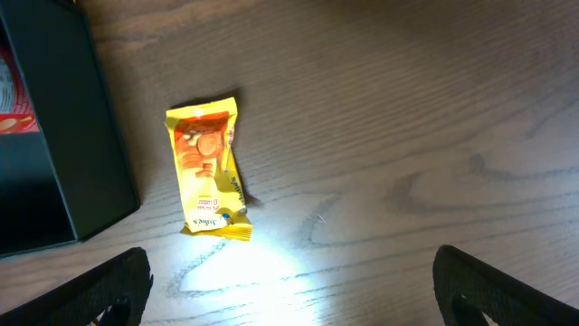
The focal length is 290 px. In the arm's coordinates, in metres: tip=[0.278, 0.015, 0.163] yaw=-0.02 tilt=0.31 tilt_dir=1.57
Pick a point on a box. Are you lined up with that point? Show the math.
Box: at (67, 186)
Spot straight below the gripper: (289, 178)
Error right in the picture ≈ -0.149 m
Error up in the picture ≈ 0.005 m (measured in the arm's xy plane; from this camera angle, the point appears below the landing spot)
Picture right, in the arm's axes = (cos(yaw), sin(yaw)) = (cos(-0.02), sin(-0.02)) = (1.000, -0.020)
Picture up, in the arm's axes = (-sin(yaw), cos(yaw)) = (0.020, 1.000)
Move = error right * picture right + error up * picture up = -0.149 * (1.000, -0.020) + 0.005 * (0.020, 1.000) = (-0.149, 0.008) m
Goal = tip + move = (0.278, 0.015) + (-0.149, 0.008) = (0.129, 0.023) m
Distance to move = sqrt((-0.149)^2 + 0.008^2) = 0.149 m
Lined up (within 0.02 m)? 0.149 >= 0.02, so no
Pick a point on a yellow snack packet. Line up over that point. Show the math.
Yellow snack packet: at (200, 125)
Spot straight below the gripper: (289, 178)
Error right in the picture ≈ -0.074 m
Error up in the picture ≈ 0.047 m
Picture right, in the arm's axes = (cos(yaw), sin(yaw)) = (cos(-0.02), sin(-0.02)) = (1.000, -0.020)
Picture up, in the arm's axes = (-sin(yaw), cos(yaw)) = (0.020, 1.000)
Move = error right * picture right + error up * picture up = -0.074 * (1.000, -0.020) + 0.047 * (0.020, 1.000) = (-0.073, 0.048) m
Goal = tip + move = (0.278, 0.015) + (-0.073, 0.048) = (0.205, 0.063) m
Distance to move = sqrt((-0.073)^2 + 0.048^2) = 0.087 m
Lined up to begin with (within 0.02 m)? 0.087 >= 0.02, so no
